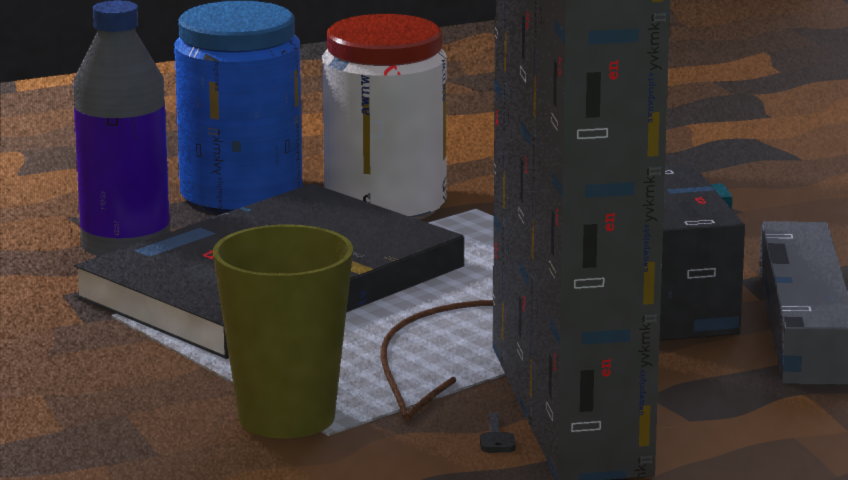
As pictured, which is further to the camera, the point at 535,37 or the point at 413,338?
the point at 413,338

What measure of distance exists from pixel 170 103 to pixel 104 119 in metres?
0.353

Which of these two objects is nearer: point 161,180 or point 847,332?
point 847,332

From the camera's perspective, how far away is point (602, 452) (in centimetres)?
152.3

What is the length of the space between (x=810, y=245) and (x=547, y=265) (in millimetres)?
315

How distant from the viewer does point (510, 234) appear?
1.621 metres

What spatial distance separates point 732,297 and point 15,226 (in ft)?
1.724

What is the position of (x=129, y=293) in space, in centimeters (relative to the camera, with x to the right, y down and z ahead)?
(-19.0, 3.5, 174.7)

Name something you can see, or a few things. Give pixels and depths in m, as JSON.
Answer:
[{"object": "jar", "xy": [386, 112], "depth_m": 1.879}, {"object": "bottle", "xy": [120, 136], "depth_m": 1.823}]

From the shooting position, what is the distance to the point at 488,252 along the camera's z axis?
186.0cm

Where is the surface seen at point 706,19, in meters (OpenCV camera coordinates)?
(0.249, -0.195, 2.388)

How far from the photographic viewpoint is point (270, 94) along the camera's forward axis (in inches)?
74.95

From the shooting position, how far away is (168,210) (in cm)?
187.3

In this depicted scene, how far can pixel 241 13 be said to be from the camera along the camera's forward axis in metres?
1.928

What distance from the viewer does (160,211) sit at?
1859 millimetres

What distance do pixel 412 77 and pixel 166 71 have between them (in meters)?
0.429

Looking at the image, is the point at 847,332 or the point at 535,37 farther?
the point at 847,332

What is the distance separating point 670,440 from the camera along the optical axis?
158.3 cm
